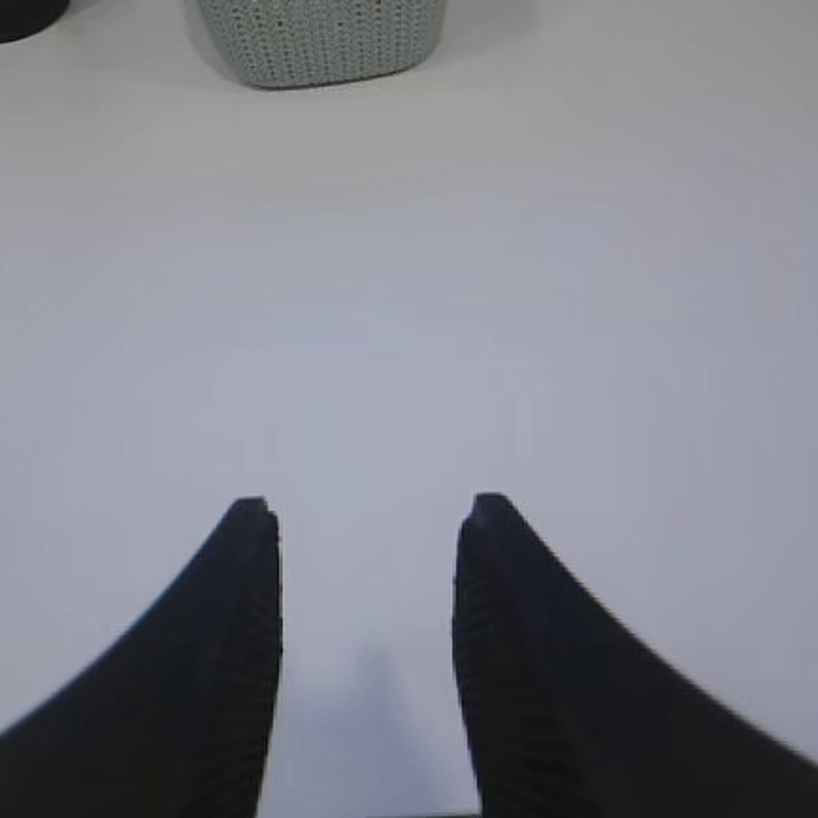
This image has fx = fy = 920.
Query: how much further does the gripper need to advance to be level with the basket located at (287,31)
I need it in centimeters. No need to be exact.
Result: 41 centimetres.
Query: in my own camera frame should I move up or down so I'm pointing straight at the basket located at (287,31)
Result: Up.
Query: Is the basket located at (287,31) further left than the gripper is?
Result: Yes.
